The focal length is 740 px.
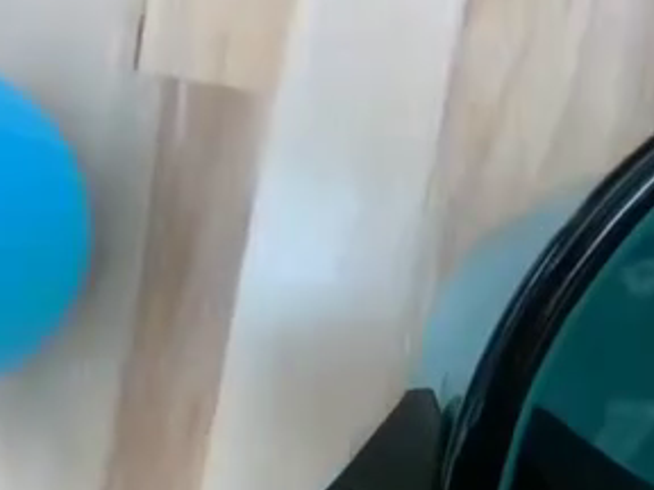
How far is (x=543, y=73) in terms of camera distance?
0.189 m

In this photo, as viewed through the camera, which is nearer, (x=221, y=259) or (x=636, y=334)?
(x=636, y=334)

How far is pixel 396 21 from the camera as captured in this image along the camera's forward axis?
0.196 metres

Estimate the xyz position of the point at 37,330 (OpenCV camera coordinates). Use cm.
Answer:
(-6.9, 2.1, 18.2)

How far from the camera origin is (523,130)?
0.621ft

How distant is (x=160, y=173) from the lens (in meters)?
0.204

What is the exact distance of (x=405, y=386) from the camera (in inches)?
7.52

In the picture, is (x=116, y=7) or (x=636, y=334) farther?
(x=116, y=7)

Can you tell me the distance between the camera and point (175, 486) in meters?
0.200

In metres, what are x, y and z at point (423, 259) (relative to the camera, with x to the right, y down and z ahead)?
(0.025, 0.004, 0.192)

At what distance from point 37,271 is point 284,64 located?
82 mm

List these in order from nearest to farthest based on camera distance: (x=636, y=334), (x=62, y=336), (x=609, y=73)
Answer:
(x=636, y=334) < (x=609, y=73) < (x=62, y=336)

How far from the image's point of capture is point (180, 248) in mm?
202

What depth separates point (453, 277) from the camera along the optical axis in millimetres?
190

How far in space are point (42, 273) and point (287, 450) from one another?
7.6 centimetres

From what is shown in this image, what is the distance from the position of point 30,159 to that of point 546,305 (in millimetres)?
131

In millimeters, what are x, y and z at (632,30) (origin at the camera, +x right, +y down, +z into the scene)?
(78, -55, 186)

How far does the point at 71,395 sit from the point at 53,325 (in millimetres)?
27

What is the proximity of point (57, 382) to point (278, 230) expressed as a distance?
74 mm

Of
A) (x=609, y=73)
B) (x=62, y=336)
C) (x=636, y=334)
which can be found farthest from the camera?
(x=62, y=336)

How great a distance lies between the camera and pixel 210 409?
19.9 cm

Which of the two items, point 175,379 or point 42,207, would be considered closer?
point 42,207

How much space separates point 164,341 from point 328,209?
0.057 metres
